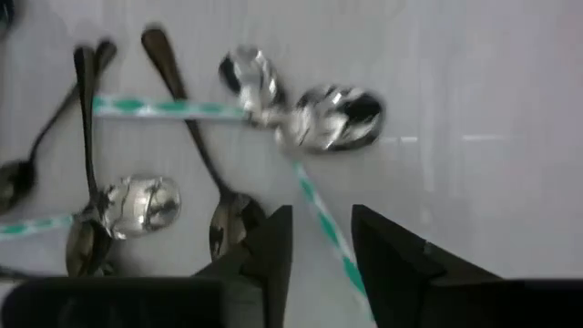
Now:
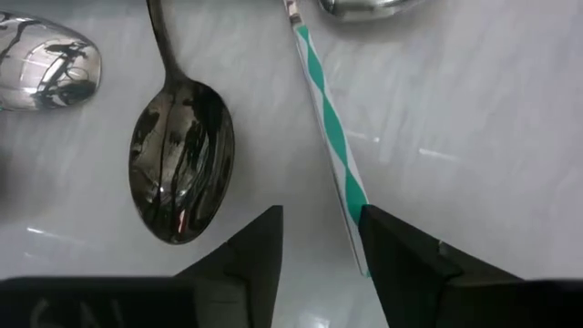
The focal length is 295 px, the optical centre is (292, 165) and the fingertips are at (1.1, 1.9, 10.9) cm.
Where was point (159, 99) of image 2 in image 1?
[221, 215]
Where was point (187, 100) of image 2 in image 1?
[237, 213]
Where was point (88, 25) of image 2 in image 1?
[164, 168]
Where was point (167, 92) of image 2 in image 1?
[223, 208]
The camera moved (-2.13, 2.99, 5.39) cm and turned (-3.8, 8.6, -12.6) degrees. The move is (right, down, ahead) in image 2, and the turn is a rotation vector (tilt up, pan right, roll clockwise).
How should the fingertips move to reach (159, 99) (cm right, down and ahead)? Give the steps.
Match in image 1: (221, 215)
Lens distortion: small
Corrected for the turn = (221, 215) rotated by (3.8, -8.6, 12.6) degrees = (165, 175)
Shift in y = 175 − 99 = 76 px
Pixels from centre = 175 − 165 = 10 px
Depth = (focal length × move down − pixels from centre × move ahead) / shift = (295 × 2.99 − 10 × 5.39) / 76 = (882.05 − 53.9) / 76 = 828.15 / 76 = 10.9 cm
Right of the camera = (x − centre x) × depth / focal length = (159 − 292) × 10.9 / 295 = -4.9 cm
Down from the camera = (y − centre y) × depth / focal length = (99 − 165) × 10.9 / 295 = -2.4 cm
From the fingertips = (right, down, depth) − fingertips = (-4.9, -2.4, 10.9) − (1.1, 1.9, 10.9) = (-6.0, -4.3, 0.0) cm
Between the fingers? no
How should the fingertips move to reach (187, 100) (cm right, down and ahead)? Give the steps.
Match in image 1: (237, 213)
Lens distortion: small
Corrected for the turn = (237, 213) rotated by (3.8, -8.6, 12.6) degrees = (183, 176)
Shift in y = 176 − 100 = 76 px
Pixels from centre = 176 − 165 = 11 px
Depth = (focal length × move down − pixels from centre × move ahead) / shift = (295 × 2.99 − 11 × 5.39) / 76 = (882.05 − 59.29) / 76 = 822.76 / 76 = 10.8 cm
Right of the camera = (x − centre x) × depth / focal length = (187 − 292) × 10.8 / 295 = -3.8 cm
Down from the camera = (y − centre y) × depth / focal length = (100 − 165) × 10.8 / 295 = -2.4 cm
From the fingertips = (right, down, depth) − fingertips = (-3.8, -2.4, 10.8) − (1.1, 1.9, 10.9) = (-4.9, -4.3, -0.1) cm
Between the fingers? no
